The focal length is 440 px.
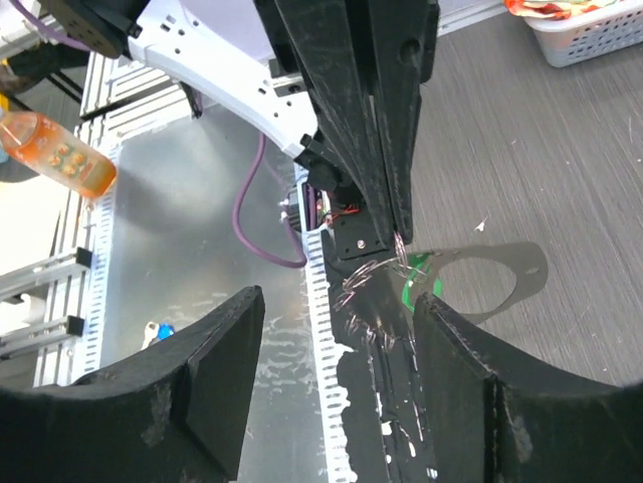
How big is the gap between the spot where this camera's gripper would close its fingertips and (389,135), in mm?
68

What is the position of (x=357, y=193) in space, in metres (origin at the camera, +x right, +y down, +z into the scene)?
(0.046, -0.061, 0.554)

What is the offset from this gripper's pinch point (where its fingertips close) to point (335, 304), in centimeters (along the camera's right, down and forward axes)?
(1.2, 5.9, 39.4)

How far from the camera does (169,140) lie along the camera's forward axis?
0.78 m

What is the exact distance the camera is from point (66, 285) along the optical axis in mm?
734

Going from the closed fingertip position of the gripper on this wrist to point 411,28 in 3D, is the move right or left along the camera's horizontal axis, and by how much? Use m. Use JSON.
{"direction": "right", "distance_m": 0.026}

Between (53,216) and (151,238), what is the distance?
0.832 feet

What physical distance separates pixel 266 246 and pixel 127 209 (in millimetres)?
291

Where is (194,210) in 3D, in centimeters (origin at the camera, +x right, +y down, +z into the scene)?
(-19.8, -4.8, 69.4)

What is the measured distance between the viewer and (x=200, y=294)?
2.056 ft

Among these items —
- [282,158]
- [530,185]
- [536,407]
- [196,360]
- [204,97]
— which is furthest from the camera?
[204,97]

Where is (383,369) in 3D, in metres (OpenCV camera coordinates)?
(0.071, 0.146, 0.491)

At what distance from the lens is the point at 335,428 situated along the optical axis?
486 millimetres

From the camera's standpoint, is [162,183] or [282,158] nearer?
[282,158]

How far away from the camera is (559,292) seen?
452 millimetres

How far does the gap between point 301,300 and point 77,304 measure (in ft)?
1.28

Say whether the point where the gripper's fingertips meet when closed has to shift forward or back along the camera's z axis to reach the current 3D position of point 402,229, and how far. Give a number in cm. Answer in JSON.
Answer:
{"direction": "forward", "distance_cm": 4.0}

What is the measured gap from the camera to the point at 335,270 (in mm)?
560

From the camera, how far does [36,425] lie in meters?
0.05

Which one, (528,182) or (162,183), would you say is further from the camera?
(162,183)

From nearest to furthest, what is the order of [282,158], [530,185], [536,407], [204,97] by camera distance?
[536,407] → [530,185] → [282,158] → [204,97]

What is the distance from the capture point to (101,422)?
0.05 metres

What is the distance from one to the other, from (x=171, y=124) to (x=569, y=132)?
2.106ft

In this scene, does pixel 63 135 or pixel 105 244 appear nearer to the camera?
pixel 63 135

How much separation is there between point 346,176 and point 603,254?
0.29m

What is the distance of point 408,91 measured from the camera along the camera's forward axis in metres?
0.16

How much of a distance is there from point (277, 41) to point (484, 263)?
39.3 centimetres
